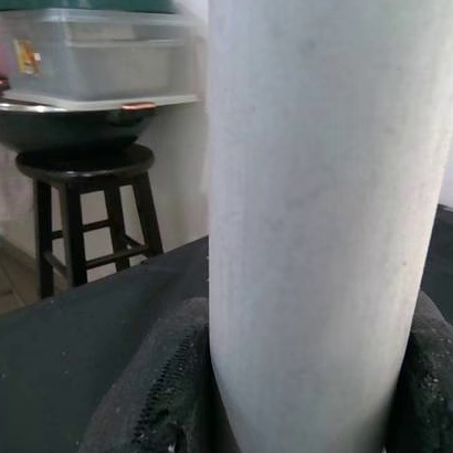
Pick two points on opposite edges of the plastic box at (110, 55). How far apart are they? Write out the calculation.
Real span ≈ 32.9 cm
Opposite edges: (4, 55), (189, 55)
Span in the image = 189 - 4 = 185 px
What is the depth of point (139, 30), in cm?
78.2
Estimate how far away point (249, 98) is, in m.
0.05
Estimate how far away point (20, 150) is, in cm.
79.1
